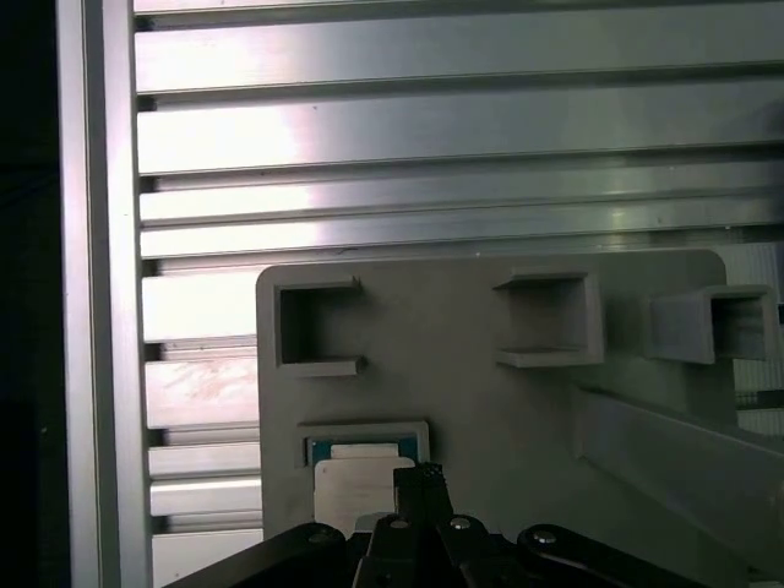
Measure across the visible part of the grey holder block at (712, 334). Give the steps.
Actual size ≈ 2.9 cm
Edge pixels: (712, 287), (712, 363)
Apparent size = 363 - 287 = 76 px
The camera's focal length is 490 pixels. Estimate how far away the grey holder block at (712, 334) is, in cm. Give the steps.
Distance = focal length * actual size / apparent size = 490 * 2.9 / 76 = 18.7 cm
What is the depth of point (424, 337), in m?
0.22
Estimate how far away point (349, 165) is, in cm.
23.2
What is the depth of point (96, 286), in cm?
22.7
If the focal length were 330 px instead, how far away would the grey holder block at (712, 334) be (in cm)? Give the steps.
Distance = focal length * actual size / apparent size = 330 * 2.9 / 76 = 12.6 cm
